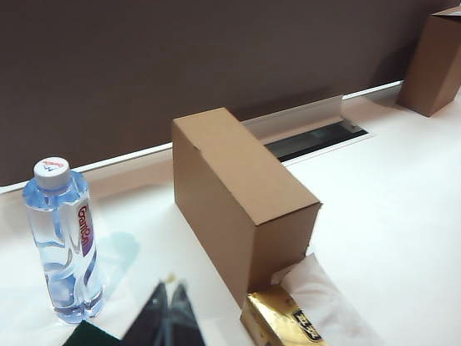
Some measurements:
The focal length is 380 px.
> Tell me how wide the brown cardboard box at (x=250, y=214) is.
25.1 centimetres
